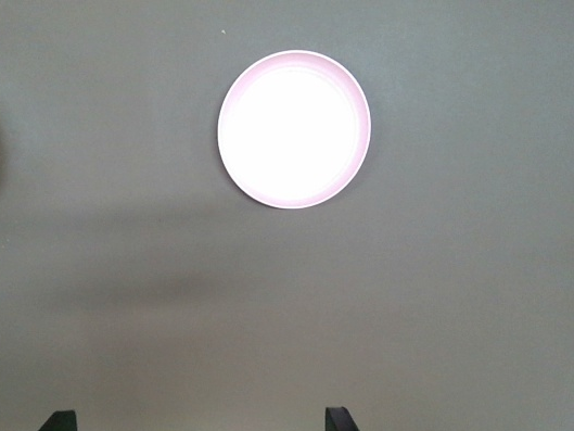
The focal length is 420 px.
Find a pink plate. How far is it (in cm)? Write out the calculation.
Position in the image: (295, 119)
Endpoints: (294, 50), (294, 207)
Size in the image = 207 − 50 = 157 px
Actual size ≈ 19.7 cm
Distance from the camera = focal length × actual size ÷ size in the image = 420 × 19.7 ÷ 157 = 52.7 cm
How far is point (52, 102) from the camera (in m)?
0.567
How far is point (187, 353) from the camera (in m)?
0.658
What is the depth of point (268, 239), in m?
0.603
